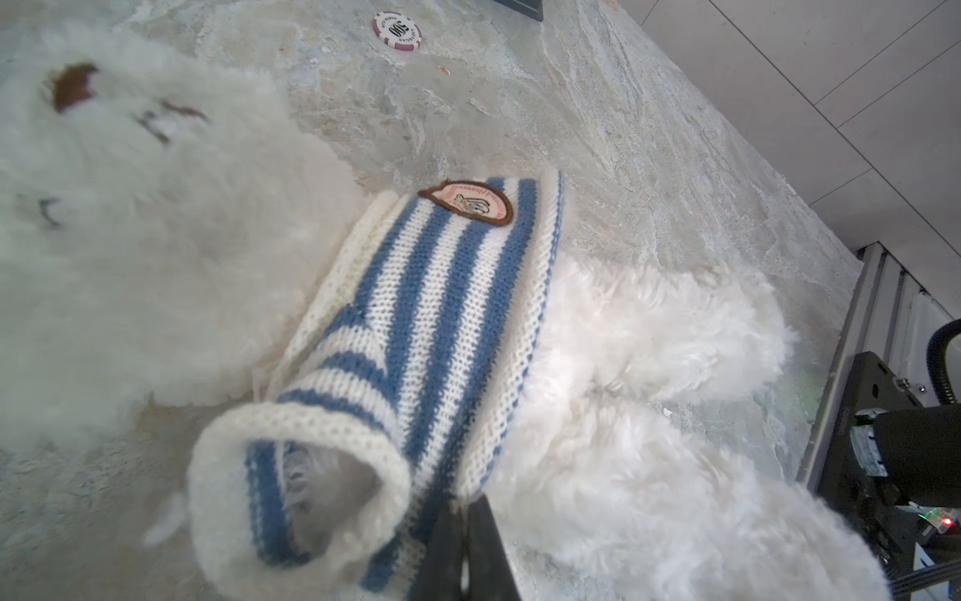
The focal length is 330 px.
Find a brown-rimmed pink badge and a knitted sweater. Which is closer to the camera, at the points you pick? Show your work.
Brown-rimmed pink badge: pixel (472, 199), depth ≈ 13.7 cm
Knitted sweater: pixel (398, 378), depth ≈ 9.6 cm
Comparison: 9.6 < 13.7
Closer to the camera: knitted sweater
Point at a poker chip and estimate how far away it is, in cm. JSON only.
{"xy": [395, 28], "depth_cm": 28.0}
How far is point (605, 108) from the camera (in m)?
0.345
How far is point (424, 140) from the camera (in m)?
0.248
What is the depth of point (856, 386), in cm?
29.0
